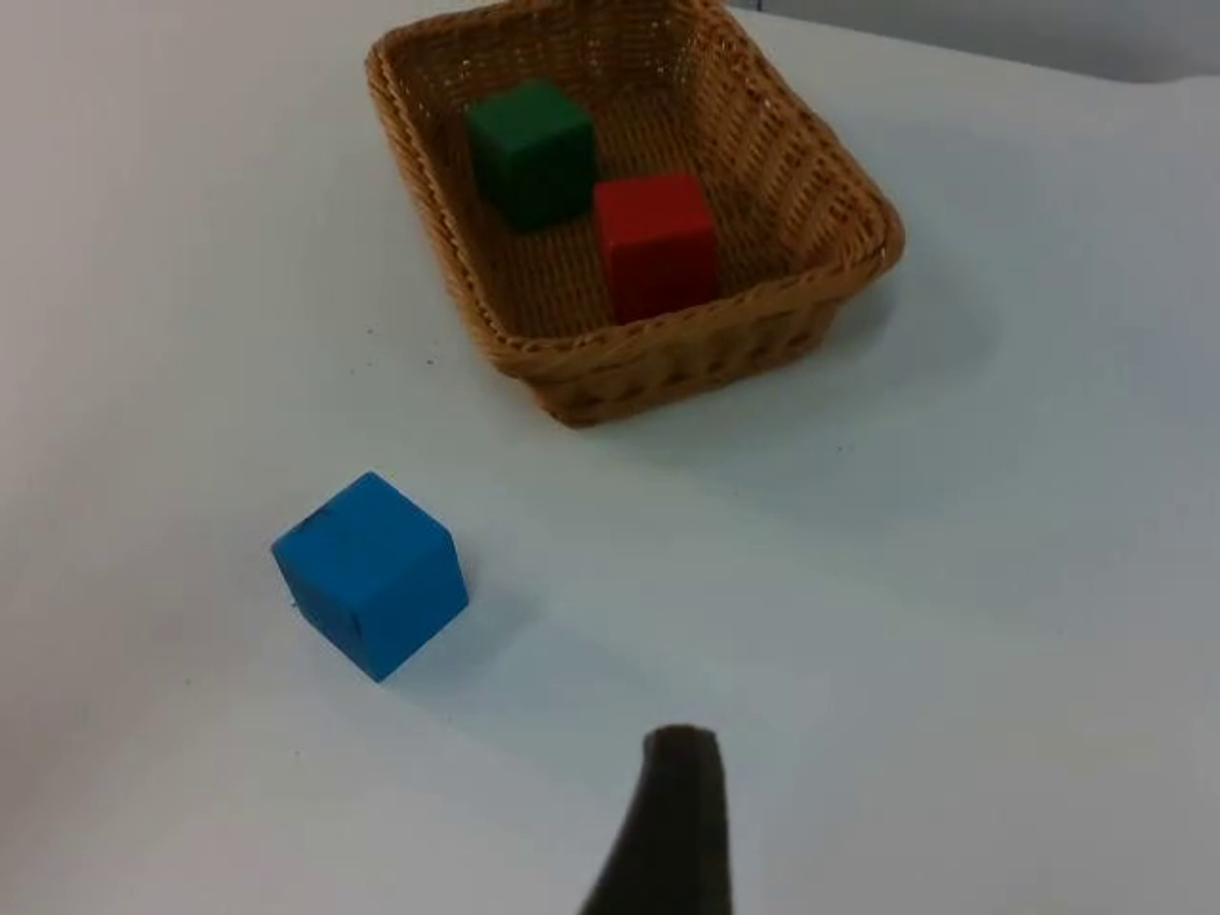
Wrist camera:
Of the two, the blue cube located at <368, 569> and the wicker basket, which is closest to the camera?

The blue cube.

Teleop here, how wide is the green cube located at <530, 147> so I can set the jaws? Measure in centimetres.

6.5 centimetres.

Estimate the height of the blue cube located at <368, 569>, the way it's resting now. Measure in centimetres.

5.0 centimetres.

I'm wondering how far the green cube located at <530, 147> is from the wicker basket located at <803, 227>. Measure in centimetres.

13.8 centimetres.

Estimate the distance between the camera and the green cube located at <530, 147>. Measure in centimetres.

57.1 centimetres.

